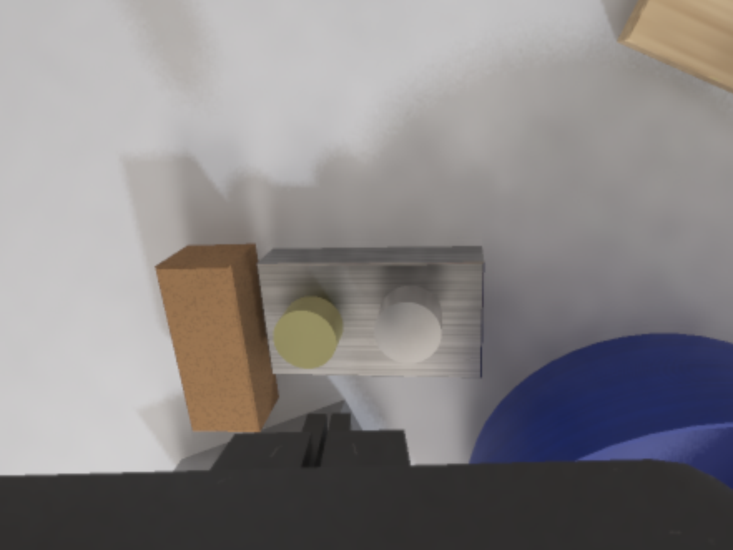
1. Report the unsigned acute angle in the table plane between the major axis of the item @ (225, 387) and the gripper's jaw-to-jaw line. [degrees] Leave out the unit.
87
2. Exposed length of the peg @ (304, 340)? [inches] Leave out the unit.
0.4
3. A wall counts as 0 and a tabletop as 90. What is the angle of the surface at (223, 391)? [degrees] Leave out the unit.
90
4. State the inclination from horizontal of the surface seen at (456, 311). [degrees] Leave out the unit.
0
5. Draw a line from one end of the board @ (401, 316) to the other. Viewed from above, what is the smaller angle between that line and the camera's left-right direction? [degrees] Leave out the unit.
3
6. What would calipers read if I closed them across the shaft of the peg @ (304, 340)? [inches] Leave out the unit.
0.8
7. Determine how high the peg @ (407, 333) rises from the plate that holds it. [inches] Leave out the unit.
0.5
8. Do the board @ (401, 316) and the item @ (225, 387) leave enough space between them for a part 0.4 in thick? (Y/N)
N
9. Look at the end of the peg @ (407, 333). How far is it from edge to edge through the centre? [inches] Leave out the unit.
0.8
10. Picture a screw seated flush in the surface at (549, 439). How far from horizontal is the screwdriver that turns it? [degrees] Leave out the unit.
3
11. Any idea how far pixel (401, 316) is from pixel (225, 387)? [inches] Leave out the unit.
2.6
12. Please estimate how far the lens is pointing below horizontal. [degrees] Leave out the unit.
69
